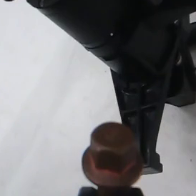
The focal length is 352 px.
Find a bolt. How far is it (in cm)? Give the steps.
Pixel: (112, 154)
Endpoints: (111, 188), (114, 122)
Apparent size = √((114 - 111)² + (188 - 122)²) = 66 px
Actual size ≈ 1.8 cm
Depth = focal length × actual size / apparent size = 352 × 1.8 / 66 = 9.6 cm
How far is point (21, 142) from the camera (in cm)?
42.6
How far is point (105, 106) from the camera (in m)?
0.380
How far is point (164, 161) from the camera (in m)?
0.330
